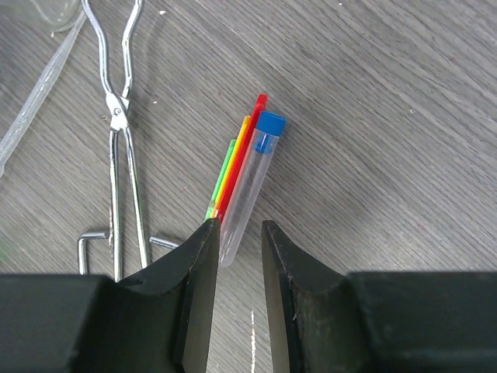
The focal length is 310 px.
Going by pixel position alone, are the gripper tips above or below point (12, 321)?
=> Above.
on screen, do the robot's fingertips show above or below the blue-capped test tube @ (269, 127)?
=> Below.
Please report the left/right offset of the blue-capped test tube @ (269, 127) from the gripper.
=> 14 millimeters to the right.
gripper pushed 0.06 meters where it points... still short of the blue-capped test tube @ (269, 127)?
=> no
